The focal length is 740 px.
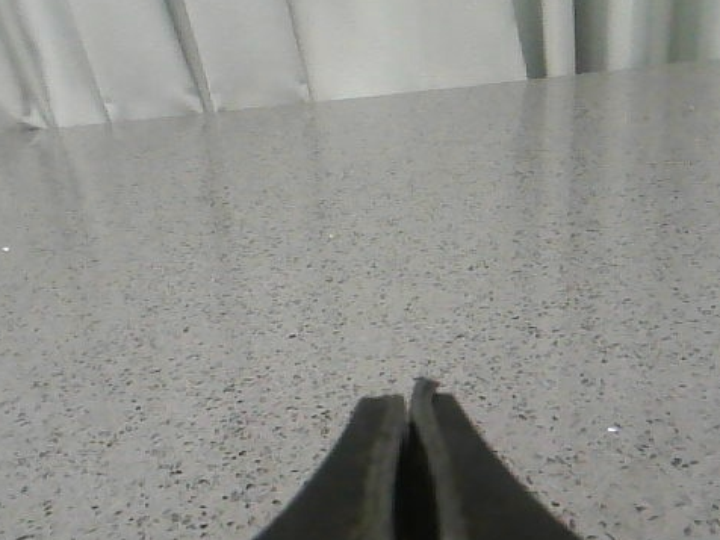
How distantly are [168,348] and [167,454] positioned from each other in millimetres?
69

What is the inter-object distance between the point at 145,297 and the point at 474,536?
0.981 feet

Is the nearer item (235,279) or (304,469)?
(304,469)

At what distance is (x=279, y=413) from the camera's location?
0.26 meters

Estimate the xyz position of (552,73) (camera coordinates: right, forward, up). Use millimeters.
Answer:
(175, 664, 178)

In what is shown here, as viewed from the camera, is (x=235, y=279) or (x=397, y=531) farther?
(x=235, y=279)

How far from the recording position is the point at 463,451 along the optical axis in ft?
0.32

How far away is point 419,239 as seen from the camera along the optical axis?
14.62 inches

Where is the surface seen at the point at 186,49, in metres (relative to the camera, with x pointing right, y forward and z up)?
(-0.150, 0.658, 0.192)

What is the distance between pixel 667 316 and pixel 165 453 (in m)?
0.19

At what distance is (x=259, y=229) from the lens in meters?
0.41

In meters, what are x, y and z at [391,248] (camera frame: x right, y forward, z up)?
(0.015, 0.366, 0.010)

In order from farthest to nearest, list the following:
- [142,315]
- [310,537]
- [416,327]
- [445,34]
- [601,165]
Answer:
[445,34]
[601,165]
[142,315]
[416,327]
[310,537]

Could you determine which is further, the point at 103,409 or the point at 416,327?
the point at 416,327

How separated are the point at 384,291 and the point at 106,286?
0.14 meters

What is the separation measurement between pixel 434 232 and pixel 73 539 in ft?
0.73

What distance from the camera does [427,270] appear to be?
1.117ft

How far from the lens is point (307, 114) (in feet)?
2.08

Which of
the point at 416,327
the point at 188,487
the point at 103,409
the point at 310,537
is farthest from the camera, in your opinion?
the point at 416,327

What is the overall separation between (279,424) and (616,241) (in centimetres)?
18.4

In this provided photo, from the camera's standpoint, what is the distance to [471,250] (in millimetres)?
353

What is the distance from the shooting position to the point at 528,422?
232 millimetres

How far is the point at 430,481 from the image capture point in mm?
93
